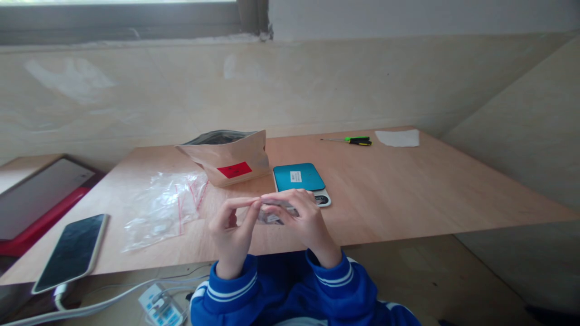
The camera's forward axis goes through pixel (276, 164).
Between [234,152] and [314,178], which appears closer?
[234,152]

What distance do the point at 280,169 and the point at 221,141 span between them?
0.200 m

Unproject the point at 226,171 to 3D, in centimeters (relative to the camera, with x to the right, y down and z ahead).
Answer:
(-11.6, 2.2, 33.3)

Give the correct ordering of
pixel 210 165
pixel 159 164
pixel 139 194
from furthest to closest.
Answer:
pixel 159 164 > pixel 139 194 > pixel 210 165

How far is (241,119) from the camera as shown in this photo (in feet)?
1.725

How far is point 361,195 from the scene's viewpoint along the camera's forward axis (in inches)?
15.44

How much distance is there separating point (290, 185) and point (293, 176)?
1.59 inches

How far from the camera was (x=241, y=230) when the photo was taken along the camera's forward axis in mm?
194

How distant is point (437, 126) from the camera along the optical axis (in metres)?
0.671

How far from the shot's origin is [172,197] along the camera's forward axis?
1.228 ft

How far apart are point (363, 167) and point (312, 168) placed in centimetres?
18.0

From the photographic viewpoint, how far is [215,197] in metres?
0.402

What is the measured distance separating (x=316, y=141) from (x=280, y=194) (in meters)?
0.460

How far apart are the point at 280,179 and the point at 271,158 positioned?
0.484 feet

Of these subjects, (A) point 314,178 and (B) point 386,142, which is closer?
(A) point 314,178

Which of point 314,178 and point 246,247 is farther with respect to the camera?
point 314,178

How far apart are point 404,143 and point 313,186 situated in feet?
1.540

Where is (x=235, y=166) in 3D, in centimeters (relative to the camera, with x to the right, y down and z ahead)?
(-9.3, 0.9, 32.9)

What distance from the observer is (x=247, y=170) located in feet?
1.222

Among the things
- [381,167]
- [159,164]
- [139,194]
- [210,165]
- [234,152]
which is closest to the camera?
[234,152]

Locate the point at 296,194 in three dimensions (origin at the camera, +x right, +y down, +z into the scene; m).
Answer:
(0.029, 0.060, 0.214)

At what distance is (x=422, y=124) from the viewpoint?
65.2 centimetres

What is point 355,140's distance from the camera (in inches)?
22.29
